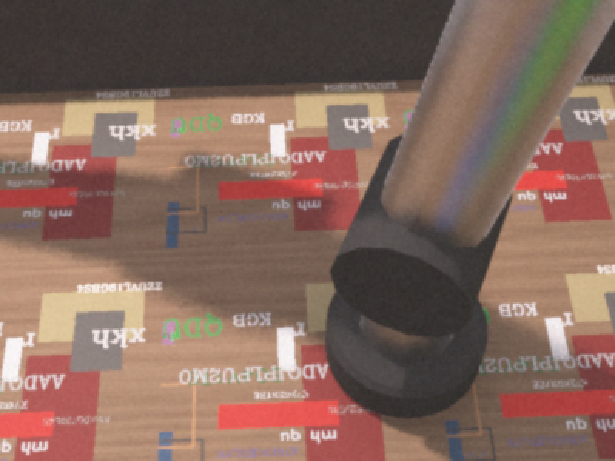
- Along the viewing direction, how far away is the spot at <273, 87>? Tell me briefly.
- It's 74.3 centimeters away.
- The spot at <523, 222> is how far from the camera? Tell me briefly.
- The depth is 67.2 centimeters.
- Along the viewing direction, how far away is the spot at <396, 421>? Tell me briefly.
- That's 58.7 centimeters.
